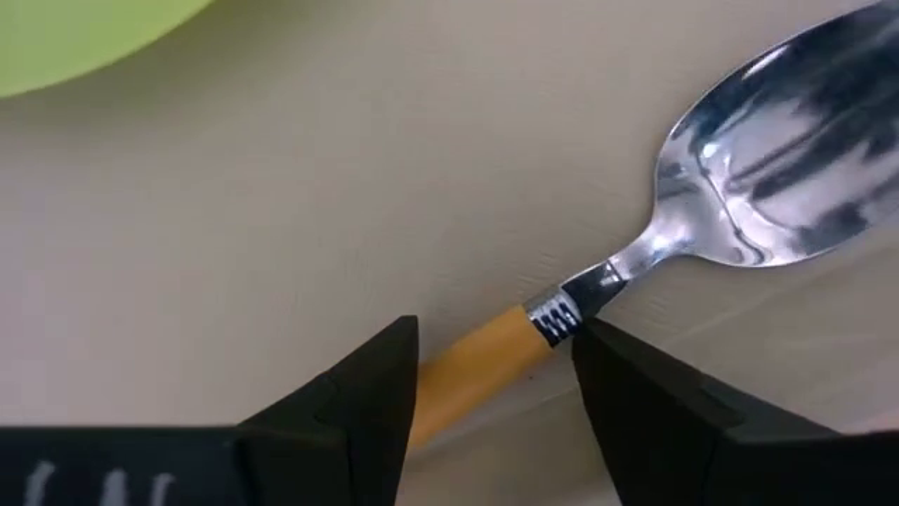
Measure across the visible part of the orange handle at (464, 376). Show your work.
True size ≈ 1.4 cm
Opposite edges: (445, 349), (483, 402)
Apparent size = √((483 - 445)² + (402 - 349)²) = 65 px
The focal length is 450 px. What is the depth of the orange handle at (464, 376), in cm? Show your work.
Depth = focal length × true size / apparent size = 450 × 1.4 / 65 = 9.7 cm
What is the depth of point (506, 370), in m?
0.101
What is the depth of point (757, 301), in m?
0.100
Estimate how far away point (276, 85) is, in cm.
11.1
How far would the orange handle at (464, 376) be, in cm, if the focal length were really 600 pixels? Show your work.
Depth = focal length × true size / apparent size = 600 × 1.4 / 65 = 12.9 cm
